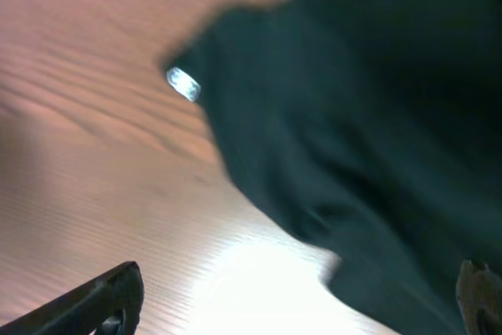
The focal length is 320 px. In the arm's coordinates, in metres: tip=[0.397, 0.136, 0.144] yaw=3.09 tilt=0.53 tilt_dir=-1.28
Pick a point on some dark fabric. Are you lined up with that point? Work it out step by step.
Dark fabric: at (411, 109)
Where the gripper would land: (336, 227)
Error right in the picture ~ 0.056 m
Error up in the picture ~ 0.089 m
Picture right, in the arm's axes = (cos(yaw), sin(yaw)) = (cos(3.09), sin(3.09)) = (-0.999, 0.052)
Picture up, in the arm's axes = (-sin(yaw), cos(yaw)) = (-0.052, -0.999)
Move = error right * picture right + error up * picture up = 0.056 * (-0.999, 0.052) + 0.089 * (-0.052, -0.999) = (-0.061, -0.086) m
New position = tip + move = (0.397, 0.136) + (-0.061, -0.086) = (0.336, 0.050) m
Distance to move = sqrt((-0.061)**2 + (-0.086)**2) = 0.105 m
Lined up (within 0.02 m)? 0.105 >= 0.02, so no
